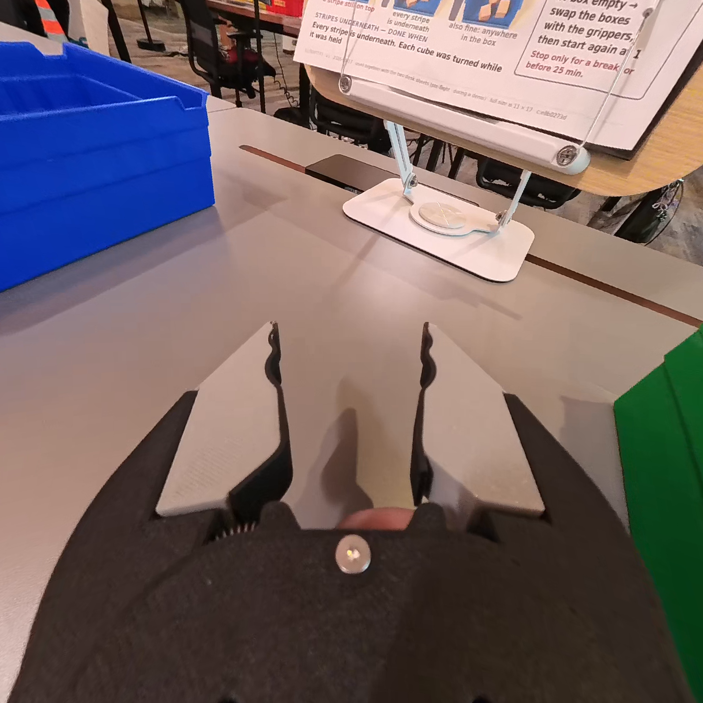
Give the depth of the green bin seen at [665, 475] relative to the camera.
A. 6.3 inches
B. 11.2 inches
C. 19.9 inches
A.
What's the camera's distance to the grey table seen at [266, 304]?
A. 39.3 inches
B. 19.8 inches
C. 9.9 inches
C.
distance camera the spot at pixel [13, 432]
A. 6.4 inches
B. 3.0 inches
A.
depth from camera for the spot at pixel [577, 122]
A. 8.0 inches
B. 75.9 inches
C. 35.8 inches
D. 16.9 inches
A.
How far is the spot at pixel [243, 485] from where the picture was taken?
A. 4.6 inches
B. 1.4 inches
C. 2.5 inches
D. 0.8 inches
C.
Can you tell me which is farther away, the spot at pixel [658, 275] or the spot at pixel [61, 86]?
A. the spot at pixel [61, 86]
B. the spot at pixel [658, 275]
B.
